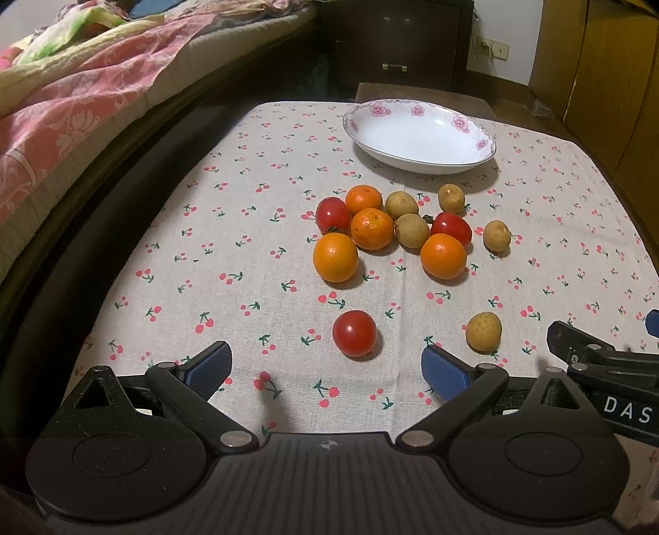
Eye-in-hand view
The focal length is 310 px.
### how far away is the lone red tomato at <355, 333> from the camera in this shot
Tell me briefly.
Estimated at 0.177m.

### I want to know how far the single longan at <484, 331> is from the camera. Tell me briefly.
0.178m.

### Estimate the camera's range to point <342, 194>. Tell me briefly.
0.284m or so.

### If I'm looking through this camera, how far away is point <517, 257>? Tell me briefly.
0.235m or so.

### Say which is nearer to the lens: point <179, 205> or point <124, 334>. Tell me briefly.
Going with point <124, 334>.

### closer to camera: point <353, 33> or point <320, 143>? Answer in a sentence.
Point <320, 143> is closest.

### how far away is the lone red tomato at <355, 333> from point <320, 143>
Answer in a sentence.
I'd say 0.261m.

